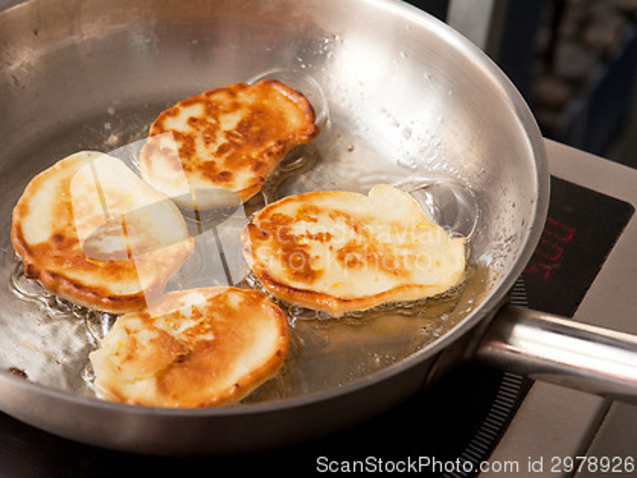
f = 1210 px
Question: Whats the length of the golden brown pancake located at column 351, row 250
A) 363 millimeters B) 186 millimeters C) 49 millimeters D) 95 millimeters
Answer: D

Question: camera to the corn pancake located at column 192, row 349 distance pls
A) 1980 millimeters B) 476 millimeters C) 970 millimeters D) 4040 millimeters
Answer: B

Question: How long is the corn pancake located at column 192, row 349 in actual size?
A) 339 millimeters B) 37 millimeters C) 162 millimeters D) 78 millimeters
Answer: D

